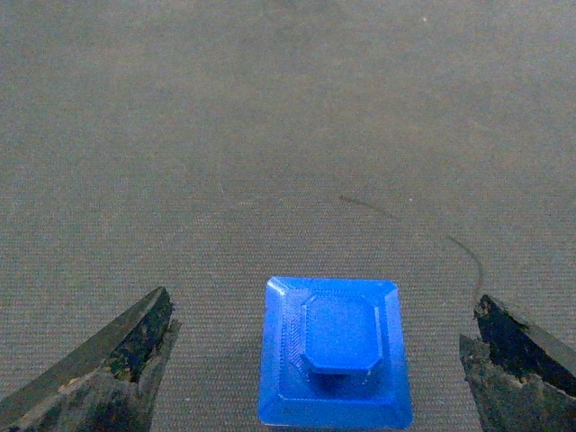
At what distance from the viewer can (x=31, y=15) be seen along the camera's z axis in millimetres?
361

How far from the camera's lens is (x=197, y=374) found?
176 mm

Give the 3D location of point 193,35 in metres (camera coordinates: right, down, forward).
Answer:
(-0.100, -0.183, 0.349)

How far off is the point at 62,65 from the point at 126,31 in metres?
0.071

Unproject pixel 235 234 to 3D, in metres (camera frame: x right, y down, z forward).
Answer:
(-0.037, 0.006, 0.221)

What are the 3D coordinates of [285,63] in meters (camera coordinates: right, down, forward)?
(-0.010, -0.145, 0.326)

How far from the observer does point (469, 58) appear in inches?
13.46

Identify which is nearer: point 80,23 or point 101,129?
point 101,129

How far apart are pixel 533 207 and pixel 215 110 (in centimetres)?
23.8

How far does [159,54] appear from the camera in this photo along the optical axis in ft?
1.080

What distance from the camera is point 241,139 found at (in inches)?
10.53

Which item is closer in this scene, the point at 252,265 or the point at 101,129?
the point at 252,265

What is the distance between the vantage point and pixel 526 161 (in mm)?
263

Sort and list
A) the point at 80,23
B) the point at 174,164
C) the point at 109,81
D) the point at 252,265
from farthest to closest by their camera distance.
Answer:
the point at 80,23 → the point at 109,81 → the point at 174,164 → the point at 252,265

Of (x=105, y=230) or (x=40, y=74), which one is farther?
(x=40, y=74)

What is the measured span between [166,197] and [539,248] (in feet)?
0.769

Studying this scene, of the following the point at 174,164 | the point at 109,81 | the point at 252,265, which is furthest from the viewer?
the point at 109,81

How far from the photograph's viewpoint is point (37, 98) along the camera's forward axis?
0.289 metres

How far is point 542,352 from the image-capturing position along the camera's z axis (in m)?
0.074

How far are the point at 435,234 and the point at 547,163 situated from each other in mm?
116

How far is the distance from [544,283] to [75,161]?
30.9cm

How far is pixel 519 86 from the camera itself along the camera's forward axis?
1.039 feet

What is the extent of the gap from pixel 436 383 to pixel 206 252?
14.1 cm
